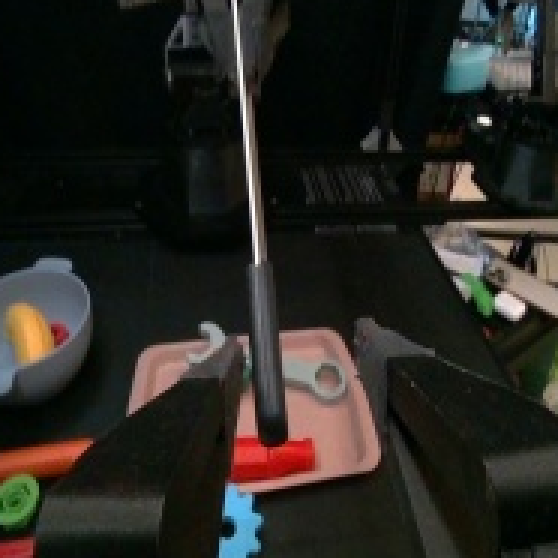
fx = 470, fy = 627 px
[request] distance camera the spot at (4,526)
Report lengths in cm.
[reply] 37.2 cm
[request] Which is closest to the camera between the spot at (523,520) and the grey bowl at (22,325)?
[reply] The spot at (523,520)
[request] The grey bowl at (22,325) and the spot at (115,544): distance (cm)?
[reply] 46.4 cm
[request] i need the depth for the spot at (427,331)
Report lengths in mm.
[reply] 567 mm
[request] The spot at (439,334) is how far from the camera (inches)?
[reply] 22.2 in
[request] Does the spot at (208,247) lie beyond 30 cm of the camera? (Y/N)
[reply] Y
